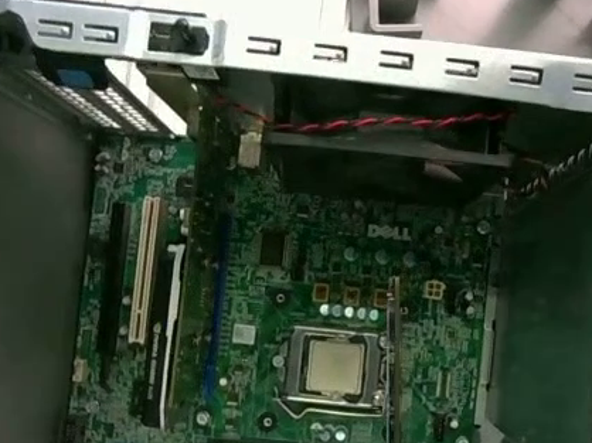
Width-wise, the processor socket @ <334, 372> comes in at 5.6 cm.
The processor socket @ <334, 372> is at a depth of 33.5 cm.
